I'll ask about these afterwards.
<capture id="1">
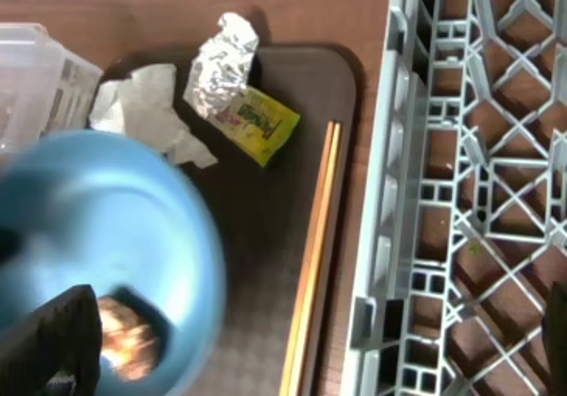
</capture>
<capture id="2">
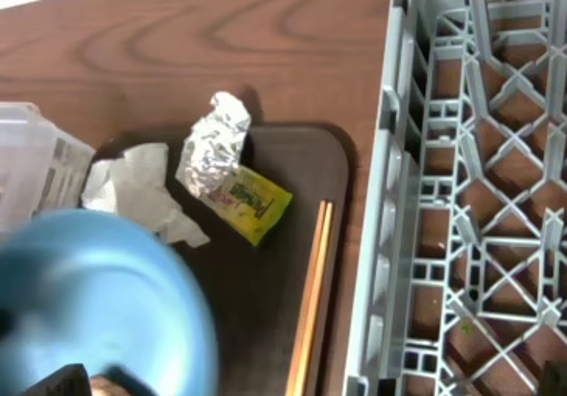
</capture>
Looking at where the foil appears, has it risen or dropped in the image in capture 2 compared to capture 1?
Dropped
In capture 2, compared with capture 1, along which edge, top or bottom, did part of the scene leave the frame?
Bottom
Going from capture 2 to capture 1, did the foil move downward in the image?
No
